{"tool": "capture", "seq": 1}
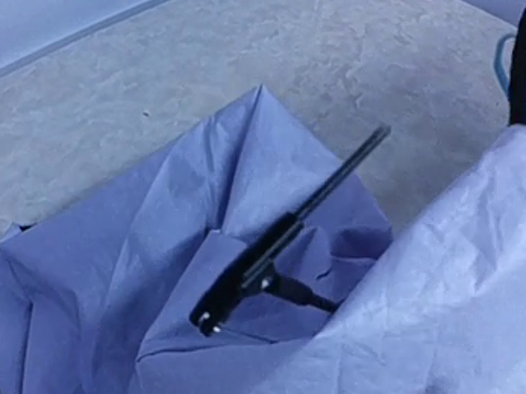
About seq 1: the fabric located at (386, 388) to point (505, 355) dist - 3.1 centimeters
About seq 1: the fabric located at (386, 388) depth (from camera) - 11.3 centimeters
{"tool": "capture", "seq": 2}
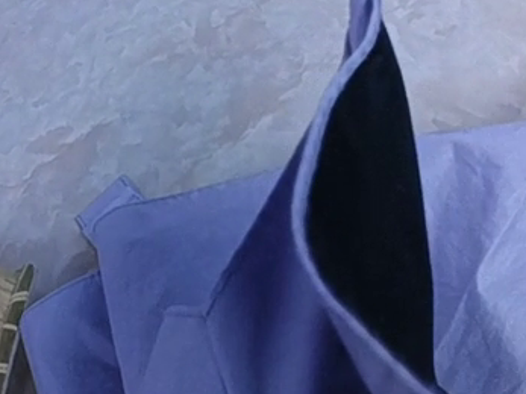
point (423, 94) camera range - 22.3 centimeters
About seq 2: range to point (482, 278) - 17.1 centimeters
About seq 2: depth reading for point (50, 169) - 25.1 centimeters
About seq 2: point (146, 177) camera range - 23.6 centimeters
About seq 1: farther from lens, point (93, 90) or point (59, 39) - point (59, 39)
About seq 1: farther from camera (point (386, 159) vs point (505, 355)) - point (386, 159)
